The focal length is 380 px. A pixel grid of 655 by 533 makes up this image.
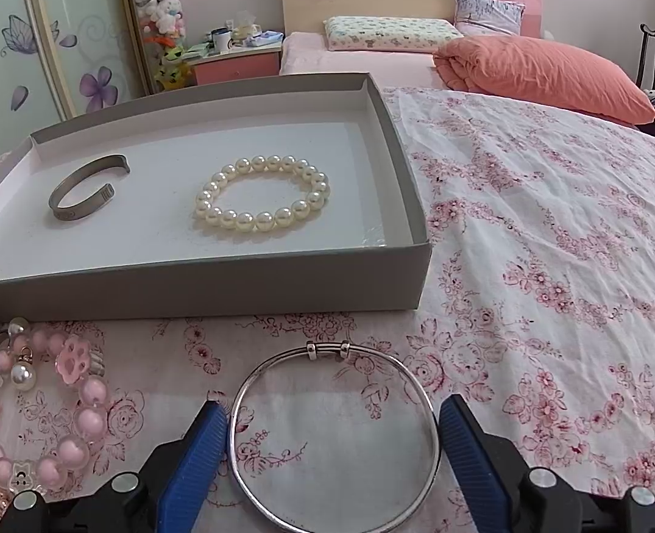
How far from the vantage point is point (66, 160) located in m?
0.272

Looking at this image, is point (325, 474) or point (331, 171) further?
point (331, 171)

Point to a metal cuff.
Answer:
(88, 188)

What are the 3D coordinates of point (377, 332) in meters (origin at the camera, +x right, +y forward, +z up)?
(0.019, 0.140, -0.025)

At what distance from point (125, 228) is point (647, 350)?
278mm

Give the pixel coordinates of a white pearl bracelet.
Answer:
[265,194]

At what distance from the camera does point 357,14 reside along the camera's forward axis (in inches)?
66.80

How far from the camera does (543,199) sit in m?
0.197

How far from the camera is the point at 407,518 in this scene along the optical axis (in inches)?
3.60

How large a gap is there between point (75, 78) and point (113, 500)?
1816 millimetres

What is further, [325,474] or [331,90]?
[331,90]

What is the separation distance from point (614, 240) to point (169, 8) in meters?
2.143

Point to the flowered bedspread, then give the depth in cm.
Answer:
[579, 280], 15.6 cm

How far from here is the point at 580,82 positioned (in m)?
0.845

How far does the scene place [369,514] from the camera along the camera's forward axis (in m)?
0.093

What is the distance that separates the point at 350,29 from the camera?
1481 mm

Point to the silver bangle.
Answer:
[338, 444]

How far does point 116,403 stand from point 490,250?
0.176 meters

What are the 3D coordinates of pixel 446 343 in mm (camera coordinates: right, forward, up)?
(45, 135, -28)

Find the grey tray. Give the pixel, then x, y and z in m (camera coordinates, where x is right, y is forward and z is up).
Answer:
[177, 295], at (-0.056, 0.133, -0.010)

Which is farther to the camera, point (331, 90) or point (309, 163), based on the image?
point (331, 90)

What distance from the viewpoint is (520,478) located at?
2.61 inches
